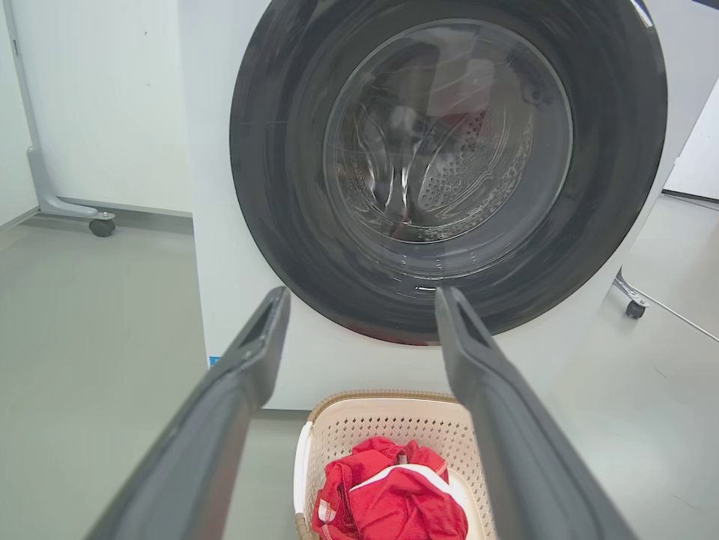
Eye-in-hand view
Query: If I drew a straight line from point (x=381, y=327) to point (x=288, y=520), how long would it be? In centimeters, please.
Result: 32.4cm
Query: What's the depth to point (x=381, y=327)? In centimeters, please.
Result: 52.7cm
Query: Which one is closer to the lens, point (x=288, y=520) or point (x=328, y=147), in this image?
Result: Point (x=328, y=147)
